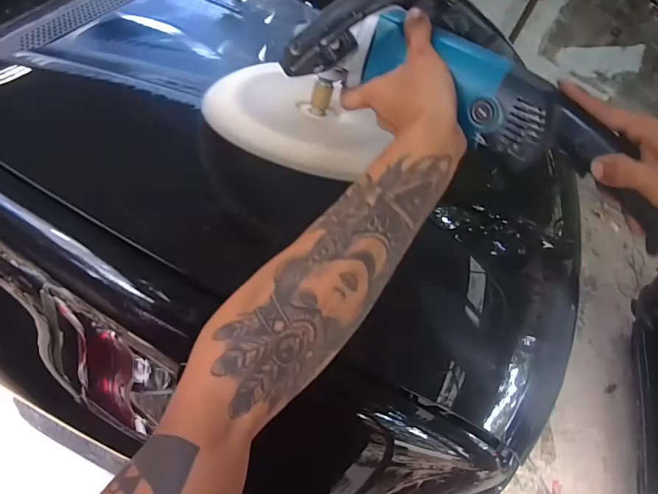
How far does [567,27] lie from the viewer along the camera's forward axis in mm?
2128

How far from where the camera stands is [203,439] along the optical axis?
0.23 metres

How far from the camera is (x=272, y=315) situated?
27.3 cm

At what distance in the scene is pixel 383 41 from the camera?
353 mm

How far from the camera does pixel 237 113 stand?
407mm

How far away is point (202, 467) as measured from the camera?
0.21 meters

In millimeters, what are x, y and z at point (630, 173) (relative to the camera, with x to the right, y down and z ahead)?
(230, -48, 280)

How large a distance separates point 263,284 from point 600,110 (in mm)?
291

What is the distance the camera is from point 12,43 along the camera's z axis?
389 mm

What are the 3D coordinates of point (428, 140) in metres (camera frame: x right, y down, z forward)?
(0.071, -0.072, 0.304)

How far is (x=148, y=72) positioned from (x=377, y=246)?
12.91 inches

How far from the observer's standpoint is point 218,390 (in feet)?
0.84

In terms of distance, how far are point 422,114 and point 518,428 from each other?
1.663ft

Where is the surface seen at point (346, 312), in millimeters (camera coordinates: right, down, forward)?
(12, 42, 291)

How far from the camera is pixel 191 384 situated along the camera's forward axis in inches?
10.25

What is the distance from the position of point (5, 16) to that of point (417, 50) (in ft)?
1.60
